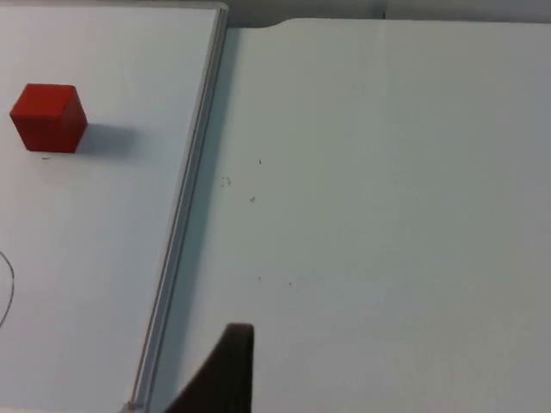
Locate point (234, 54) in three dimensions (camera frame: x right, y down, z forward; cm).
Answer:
(-5.2, -21.6, 68.1)

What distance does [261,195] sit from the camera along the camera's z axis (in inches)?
20.53

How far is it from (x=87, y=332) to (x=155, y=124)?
9.95 inches

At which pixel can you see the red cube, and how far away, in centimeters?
[47, 118], 51.1 centimeters

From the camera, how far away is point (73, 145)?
54.7cm

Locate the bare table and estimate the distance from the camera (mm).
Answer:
(387, 216), 501 mm

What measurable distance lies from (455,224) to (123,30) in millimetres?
494

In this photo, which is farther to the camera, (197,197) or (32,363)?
(197,197)

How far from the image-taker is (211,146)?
57.0 centimetres

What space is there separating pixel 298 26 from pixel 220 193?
322 mm

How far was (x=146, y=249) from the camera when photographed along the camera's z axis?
1.547ft

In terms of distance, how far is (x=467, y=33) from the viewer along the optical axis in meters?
0.701

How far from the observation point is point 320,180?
1.750ft

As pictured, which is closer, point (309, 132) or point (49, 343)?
point (49, 343)

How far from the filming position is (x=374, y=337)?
1.380 ft

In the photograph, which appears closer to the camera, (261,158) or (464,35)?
(261,158)

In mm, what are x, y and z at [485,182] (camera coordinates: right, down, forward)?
(209, -39, 526)

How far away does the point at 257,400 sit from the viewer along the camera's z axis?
1.280 ft

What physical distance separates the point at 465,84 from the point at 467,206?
197mm
